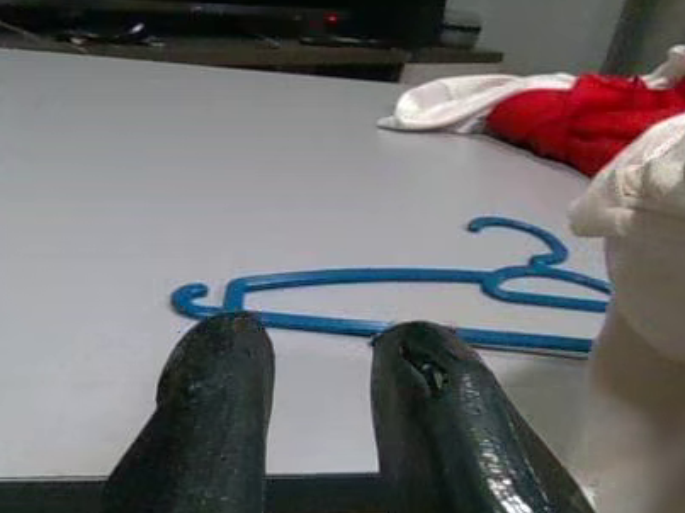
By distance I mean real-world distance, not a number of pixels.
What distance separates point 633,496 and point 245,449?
15.8 cm

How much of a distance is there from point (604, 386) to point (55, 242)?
24.4 centimetres

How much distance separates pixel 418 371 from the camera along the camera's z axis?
0.081 metres

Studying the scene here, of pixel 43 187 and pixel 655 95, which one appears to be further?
pixel 655 95

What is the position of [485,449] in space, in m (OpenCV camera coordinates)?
(0.014, 0.019, 0.067)

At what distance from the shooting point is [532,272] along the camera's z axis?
0.368 meters

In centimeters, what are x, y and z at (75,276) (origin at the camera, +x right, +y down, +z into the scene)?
(-11.5, 0.8, 29.0)

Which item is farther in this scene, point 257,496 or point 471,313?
point 471,313

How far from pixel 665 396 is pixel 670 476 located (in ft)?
0.067

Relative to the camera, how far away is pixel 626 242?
0.189 meters

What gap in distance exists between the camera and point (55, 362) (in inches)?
8.95

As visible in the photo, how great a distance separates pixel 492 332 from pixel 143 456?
239mm

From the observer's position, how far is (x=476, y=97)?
705 millimetres

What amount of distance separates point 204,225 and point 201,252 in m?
0.036

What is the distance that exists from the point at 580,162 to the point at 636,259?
447 millimetres

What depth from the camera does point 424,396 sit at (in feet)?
0.252

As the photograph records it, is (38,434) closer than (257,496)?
No

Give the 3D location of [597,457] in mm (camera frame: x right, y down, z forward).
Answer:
(73, 58, 203)

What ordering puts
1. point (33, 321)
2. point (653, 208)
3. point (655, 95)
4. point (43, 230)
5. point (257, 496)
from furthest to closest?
point (655, 95)
point (43, 230)
point (33, 321)
point (653, 208)
point (257, 496)

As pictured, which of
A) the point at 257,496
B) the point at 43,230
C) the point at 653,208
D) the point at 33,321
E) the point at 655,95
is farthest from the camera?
the point at 655,95

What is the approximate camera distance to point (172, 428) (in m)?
0.067

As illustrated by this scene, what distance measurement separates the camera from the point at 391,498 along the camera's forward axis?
0.084 m

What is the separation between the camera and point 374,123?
0.689m
